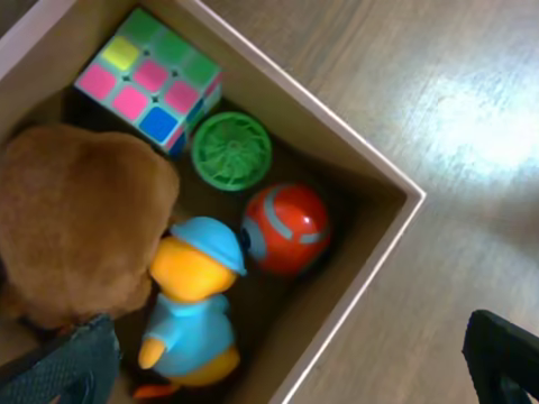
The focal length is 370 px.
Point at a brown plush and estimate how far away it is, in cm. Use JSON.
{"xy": [76, 219], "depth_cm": 17.6}
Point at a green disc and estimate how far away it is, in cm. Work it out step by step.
Location: (231, 150)
Endpoints: (190, 151), (272, 151)
Size in the image = 272 - 190 = 82 px
Real size: about 5.3 cm
Distance from the camera = focal length * real size / size in the image = 370 * 5.3 / 82 = 23.9 cm
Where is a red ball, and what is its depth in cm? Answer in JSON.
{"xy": [285, 228], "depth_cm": 22.9}
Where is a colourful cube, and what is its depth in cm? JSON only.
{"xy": [148, 76], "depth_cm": 20.3}
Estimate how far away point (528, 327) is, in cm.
31.3
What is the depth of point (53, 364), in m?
0.070
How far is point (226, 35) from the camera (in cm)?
17.1
